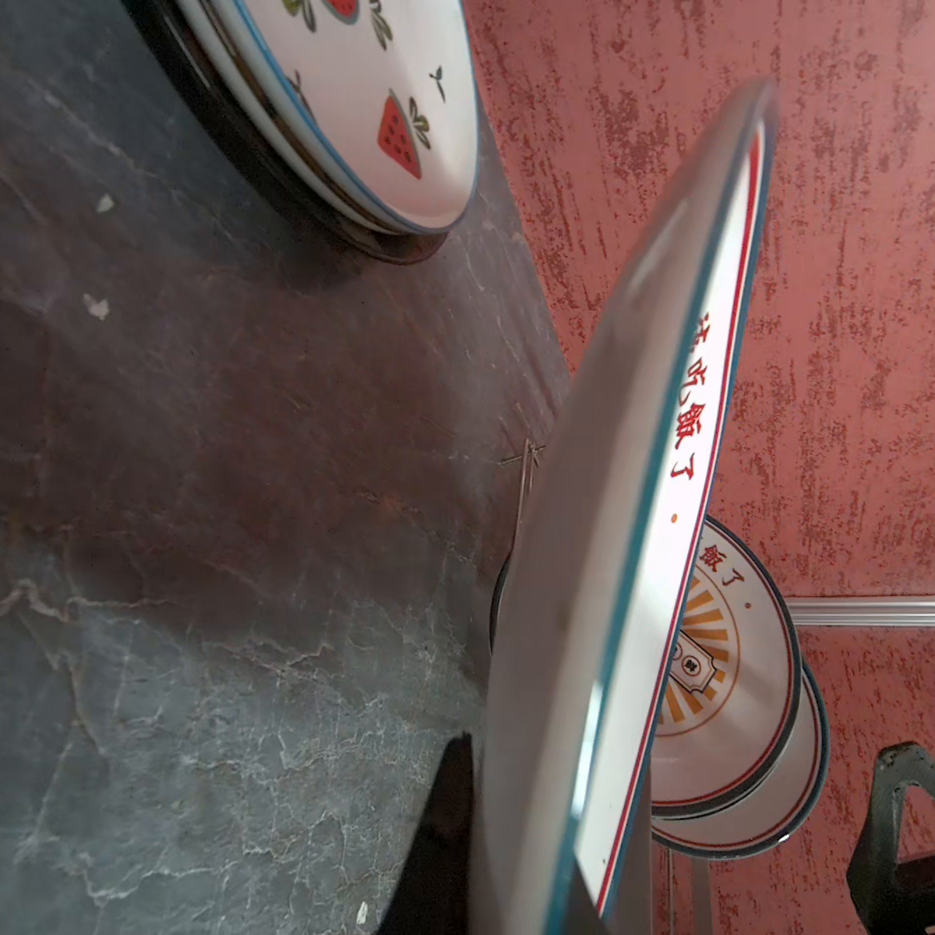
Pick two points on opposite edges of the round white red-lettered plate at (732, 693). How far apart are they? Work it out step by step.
True span ≈ 14.0 cm
Edges: (707, 813), (758, 560)
Span in the image = √((758 − 707)² + (813 − 560)²) = 258 px
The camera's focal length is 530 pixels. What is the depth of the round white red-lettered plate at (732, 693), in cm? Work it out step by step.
Distance = focal length × true span ÷ span in the image = 530 × 14.0 ÷ 258 = 28.8 cm
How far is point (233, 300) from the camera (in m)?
0.19
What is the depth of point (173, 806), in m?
0.15
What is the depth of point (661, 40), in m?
0.41
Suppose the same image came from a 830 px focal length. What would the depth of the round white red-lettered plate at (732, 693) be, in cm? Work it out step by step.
Distance = focal length × true span ÷ span in the image = 830 × 14.0 ÷ 258 = 45.0 cm
